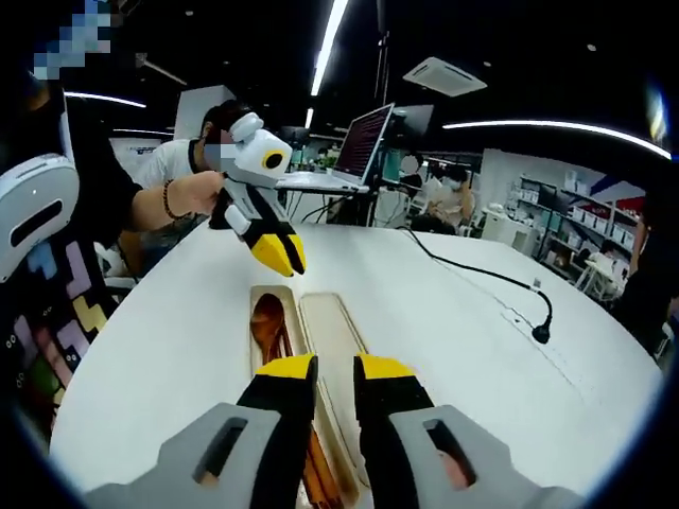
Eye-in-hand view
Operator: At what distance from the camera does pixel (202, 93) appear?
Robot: Somewhere near 296.6 cm.
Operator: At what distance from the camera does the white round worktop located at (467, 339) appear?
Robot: Somewhere near 23.6 cm.
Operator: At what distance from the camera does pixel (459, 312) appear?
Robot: Somewhere near 29.3 cm.
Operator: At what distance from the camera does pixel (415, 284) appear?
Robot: Somewhere near 36.3 cm.
